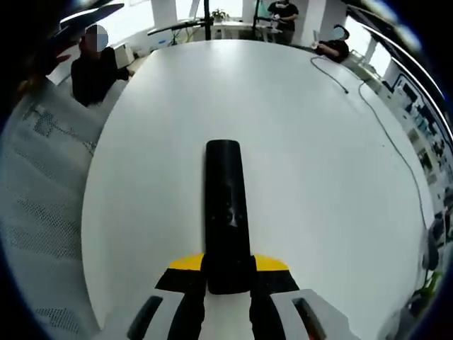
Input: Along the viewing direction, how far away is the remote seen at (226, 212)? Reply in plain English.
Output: The z-distance from the camera to the remote seen at (226, 212) is 12.5 centimeters.
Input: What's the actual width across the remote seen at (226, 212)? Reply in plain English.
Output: To fit around the remote seen at (226, 212), the fingers should spread 3.7 centimeters.
